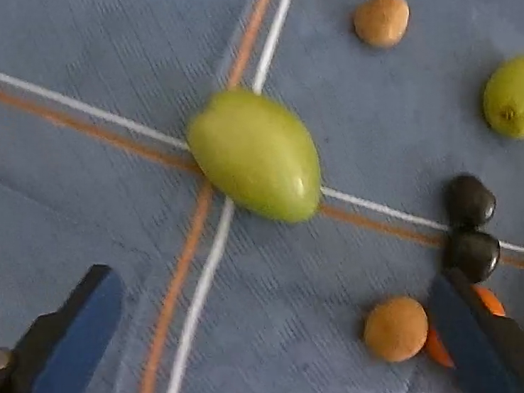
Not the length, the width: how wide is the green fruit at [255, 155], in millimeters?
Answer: 36 millimeters
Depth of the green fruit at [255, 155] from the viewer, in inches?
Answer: 5.4 inches
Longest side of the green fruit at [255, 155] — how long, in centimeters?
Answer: 5.2 centimeters
